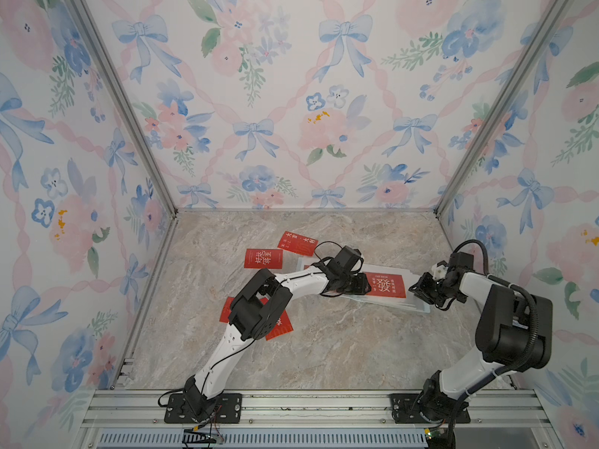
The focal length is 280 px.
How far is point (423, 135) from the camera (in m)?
0.997
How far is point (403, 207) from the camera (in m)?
1.269
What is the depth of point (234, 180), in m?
1.149
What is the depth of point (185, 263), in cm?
105.8
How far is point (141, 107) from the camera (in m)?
0.915
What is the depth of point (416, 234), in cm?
115.3
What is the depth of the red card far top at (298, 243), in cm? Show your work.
Actual size ≈ 14.2 cm
Opposite edges: (281, 238), (315, 248)
Apparent size = √((315 - 281)² + (248 - 238)²) = 35 px
Depth = focal length × actual size / apparent size = 280 × 14.2 / 35 = 113.6 cm
